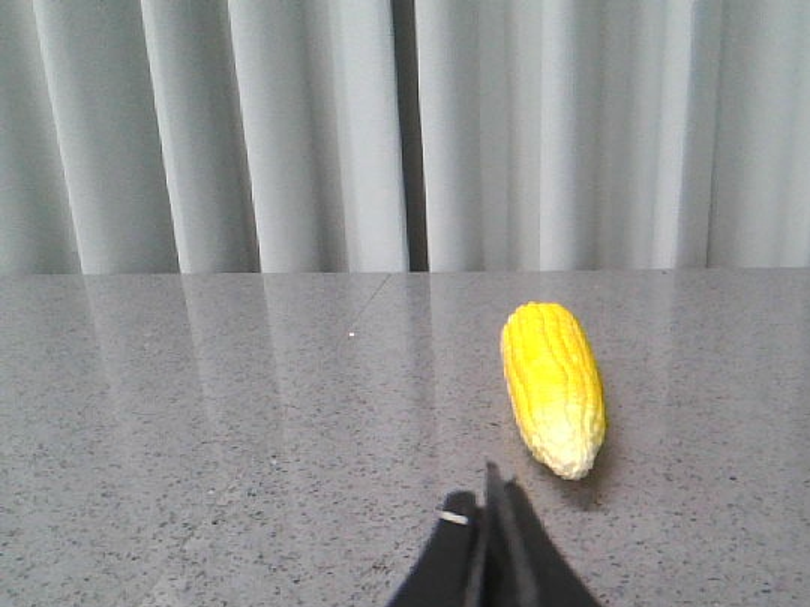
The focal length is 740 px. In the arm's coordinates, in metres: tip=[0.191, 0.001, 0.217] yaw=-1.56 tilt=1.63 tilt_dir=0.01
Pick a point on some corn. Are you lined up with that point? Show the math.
Corn: pixel (554, 384)
Going straight down, the gripper lands: below the image
Error right in the image ≈ 0.028 m
Error up in the image ≈ 0.231 m
Image right, in the arm's axes = (cos(yaw), sin(yaw)) = (cos(-1.56), sin(-1.56)) = (0.011, -1.000)
Image up, in the arm's axes = (-sin(yaw), cos(yaw)) = (1.000, 0.011)
Move = error right × image right + error up × image up = 0.028 × (0.011, -1.000) + 0.231 × (1.000, 0.011) = (0.231, -0.025) m
New position = tip + move = (0.191, 0.001) + (0.231, -0.025) = (0.422, -0.024) m
Length of the move = √(0.231² + (-0.025)²) = 0.232 m
Lined up (within 0.02 m)? 0.232 ≥ 0.02, so no
